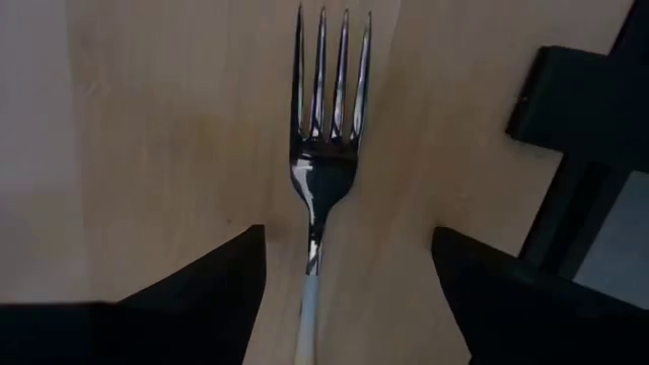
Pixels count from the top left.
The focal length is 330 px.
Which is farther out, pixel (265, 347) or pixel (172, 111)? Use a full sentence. Comparing how far pixel (265, 347) and pixel (172, 111) are from the camera, the farther is pixel (265, 347).
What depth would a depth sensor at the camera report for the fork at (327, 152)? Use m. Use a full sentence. The z-distance from the camera to the fork at (327, 152) is 0.102 m.
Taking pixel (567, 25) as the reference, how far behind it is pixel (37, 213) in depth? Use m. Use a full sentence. Relative to the camera, pixel (37, 213) is deeper than pixel (567, 25) by 0.029 m.
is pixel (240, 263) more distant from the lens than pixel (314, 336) No
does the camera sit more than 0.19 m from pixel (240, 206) No
